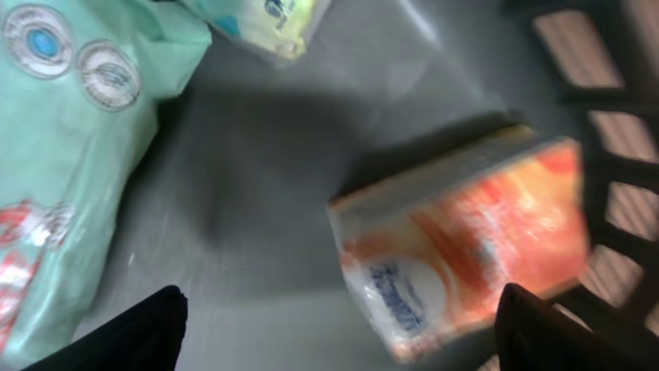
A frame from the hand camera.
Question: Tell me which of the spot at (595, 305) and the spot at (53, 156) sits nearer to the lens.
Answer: spot at (53, 156)

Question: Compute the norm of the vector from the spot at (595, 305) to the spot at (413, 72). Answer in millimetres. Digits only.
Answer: 101

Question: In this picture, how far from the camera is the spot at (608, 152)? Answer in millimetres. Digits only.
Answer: 103

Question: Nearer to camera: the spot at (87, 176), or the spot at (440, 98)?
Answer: spot at (87, 176)

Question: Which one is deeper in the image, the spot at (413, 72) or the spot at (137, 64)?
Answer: spot at (413, 72)

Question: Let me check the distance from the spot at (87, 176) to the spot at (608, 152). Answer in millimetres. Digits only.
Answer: 148

